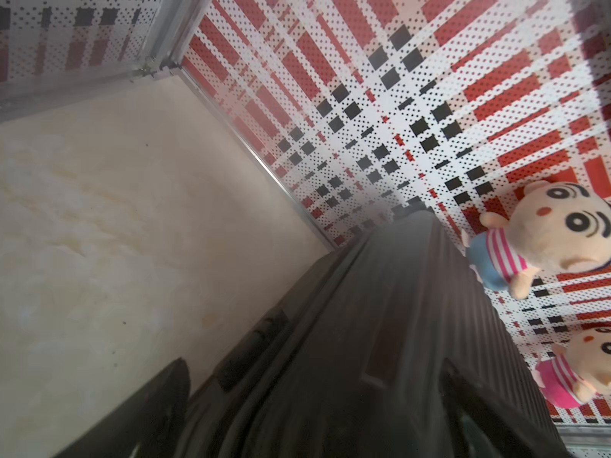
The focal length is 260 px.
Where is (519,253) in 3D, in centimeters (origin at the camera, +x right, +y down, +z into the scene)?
(29.6, 3.2, 34.7)

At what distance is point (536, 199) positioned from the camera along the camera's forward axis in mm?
332

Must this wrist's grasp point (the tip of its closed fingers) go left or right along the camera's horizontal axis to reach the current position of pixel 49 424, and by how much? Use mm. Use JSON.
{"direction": "left", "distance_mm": 180}

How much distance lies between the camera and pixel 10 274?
7.81 inches

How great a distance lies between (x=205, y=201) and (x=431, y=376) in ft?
1.000

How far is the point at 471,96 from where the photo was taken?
0.338 m

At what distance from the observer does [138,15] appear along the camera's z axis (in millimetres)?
336

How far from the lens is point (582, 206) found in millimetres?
299

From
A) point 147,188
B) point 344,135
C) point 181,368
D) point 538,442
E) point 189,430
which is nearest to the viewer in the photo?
point 538,442

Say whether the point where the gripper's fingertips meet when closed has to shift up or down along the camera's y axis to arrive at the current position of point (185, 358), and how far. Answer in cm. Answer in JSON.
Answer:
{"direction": "down", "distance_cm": 7.0}

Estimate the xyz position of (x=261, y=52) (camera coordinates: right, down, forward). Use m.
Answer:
(-0.066, -0.248, 0.386)

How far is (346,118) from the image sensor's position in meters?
0.409

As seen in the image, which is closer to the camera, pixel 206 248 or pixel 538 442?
pixel 538 442

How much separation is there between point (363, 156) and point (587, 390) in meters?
0.539

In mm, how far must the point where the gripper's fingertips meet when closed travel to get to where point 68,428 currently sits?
213

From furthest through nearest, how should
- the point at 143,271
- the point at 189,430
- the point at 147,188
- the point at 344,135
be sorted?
the point at 344,135, the point at 147,188, the point at 143,271, the point at 189,430

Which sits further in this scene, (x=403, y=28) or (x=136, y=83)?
(x=136, y=83)

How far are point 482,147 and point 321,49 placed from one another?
0.268m

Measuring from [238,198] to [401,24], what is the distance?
0.999ft

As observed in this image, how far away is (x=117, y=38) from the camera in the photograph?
339 mm

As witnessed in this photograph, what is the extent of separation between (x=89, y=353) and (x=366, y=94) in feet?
1.378

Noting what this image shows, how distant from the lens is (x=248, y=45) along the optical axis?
15.15 inches

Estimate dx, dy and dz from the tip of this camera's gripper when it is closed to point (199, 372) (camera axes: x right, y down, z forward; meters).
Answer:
(-0.108, 0.085, 0.165)

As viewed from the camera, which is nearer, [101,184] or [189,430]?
[189,430]

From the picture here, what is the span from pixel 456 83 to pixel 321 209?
0.297 metres

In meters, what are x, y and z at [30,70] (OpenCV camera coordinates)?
(-0.296, -0.160, 0.285)

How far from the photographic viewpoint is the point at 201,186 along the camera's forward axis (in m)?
0.349
